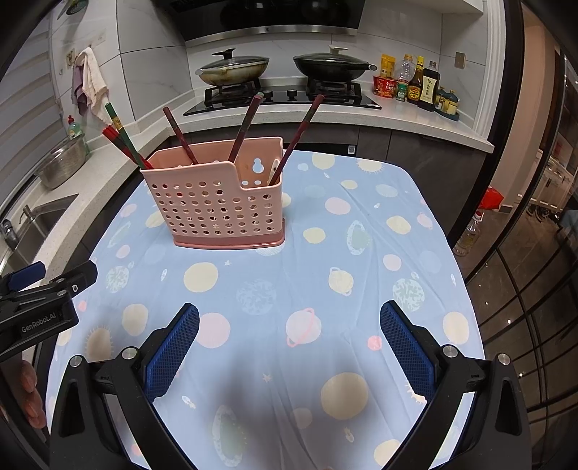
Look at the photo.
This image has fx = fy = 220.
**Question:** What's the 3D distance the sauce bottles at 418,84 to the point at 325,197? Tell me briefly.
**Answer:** 95.2 cm or so.

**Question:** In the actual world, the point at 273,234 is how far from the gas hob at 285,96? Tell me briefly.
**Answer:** Looks like 71.4 cm.

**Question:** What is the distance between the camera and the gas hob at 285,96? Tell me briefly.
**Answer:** About 75.2 cm.

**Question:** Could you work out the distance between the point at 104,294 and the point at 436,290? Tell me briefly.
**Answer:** ~51.5 cm

